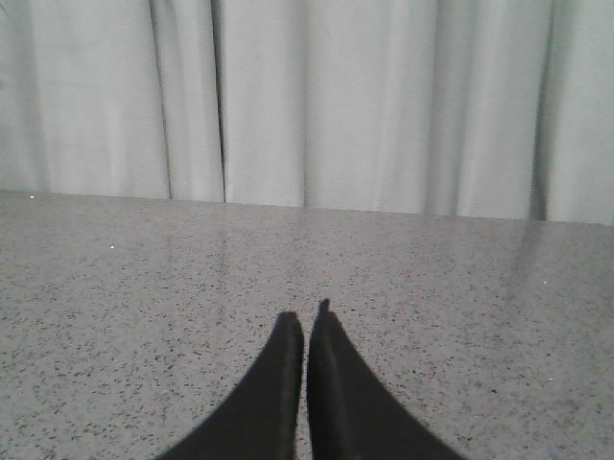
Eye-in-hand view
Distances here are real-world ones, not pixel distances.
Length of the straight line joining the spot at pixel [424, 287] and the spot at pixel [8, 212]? About 0.488 m, straight-line.
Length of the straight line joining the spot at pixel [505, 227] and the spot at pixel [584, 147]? About 0.142 m, straight-line.
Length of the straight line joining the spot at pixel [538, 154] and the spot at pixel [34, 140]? About 0.668 m, straight-line.
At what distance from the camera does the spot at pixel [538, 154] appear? The camera is 0.617 m from the spot at pixel [538, 154].
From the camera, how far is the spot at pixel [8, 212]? Close to 0.568 m.
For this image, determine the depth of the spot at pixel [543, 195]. It's about 0.621 m away.
